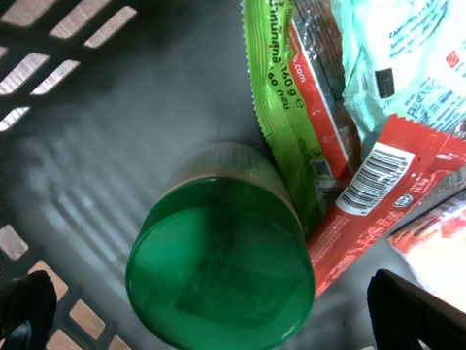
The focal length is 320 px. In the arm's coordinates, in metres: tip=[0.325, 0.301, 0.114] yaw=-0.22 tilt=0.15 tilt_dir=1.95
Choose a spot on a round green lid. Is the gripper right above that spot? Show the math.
Round green lid: pixel (219, 275)
Where the gripper would land: (213, 271)
Offset right in the picture ~ 0.002 m
Offset up in the picture ~ -0.002 m
Picture right, in the arm's axes = (cos(yaw), sin(yaw)) = (cos(-0.22), sin(-0.22)) = (0.976, -0.218)
Picture up, in the arm's axes = (-sin(yaw), cos(yaw)) = (0.218, 0.976)
Move = offset right * picture right + offset up * picture up = 0.002 * (0.976, -0.218) + (-0.002) * (0.218, 0.976) = (0.002, -0.002) m
Goal = tip + move = (0.325, 0.301) + (0.002, -0.002) = (0.327, 0.299) m
Distance to move = sqrt(0.002**2 + (-0.002)**2) = 0.003 m
Lined up (within 0.02 m)? 0.003 < 0.02, so yes
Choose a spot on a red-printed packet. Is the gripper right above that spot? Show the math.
Red-printed packet: pixel (416, 155)
Where the gripper would land: (213, 271)
Offset right in the picture ~ 0.070 m
Offset up in the picture ~ 0.034 m
Picture right, in the arm's axes = (cos(yaw), sin(yaw)) = (cos(-0.22), sin(-0.22)) = (0.976, -0.218)
Picture up, in the arm's axes = (-sin(yaw), cos(yaw)) = (0.218, 0.976)
Move = offset right * picture right + offset up * picture up = 0.070 * (0.976, -0.218) + 0.034 * (0.218, 0.976) = (0.076, 0.018) m
Goal = tip + move = (0.325, 0.301) + (0.076, 0.018) = (0.401, 0.319) m
Distance to move = sqrt(0.076**2 + 0.018**2) = 0.078 m
Lined up (within 0.02 m)? 0.078 >= 0.02, so no
